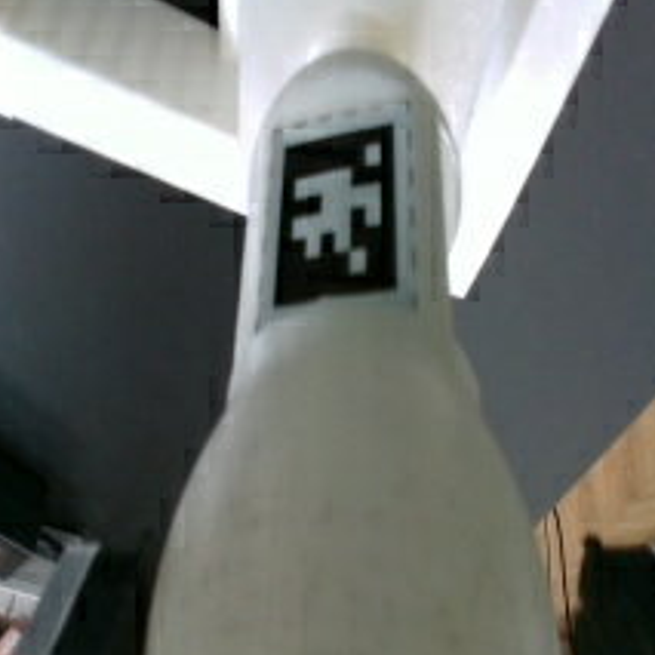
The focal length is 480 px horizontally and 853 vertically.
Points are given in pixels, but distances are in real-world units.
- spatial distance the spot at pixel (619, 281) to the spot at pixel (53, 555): 40.3cm
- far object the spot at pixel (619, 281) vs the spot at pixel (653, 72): the spot at pixel (619, 281)
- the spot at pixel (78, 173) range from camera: 22.1cm
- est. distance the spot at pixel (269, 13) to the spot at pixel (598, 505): 190.0cm
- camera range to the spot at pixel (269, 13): 11.1cm
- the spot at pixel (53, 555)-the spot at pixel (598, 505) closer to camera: the spot at pixel (53, 555)
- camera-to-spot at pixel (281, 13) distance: 11.0cm
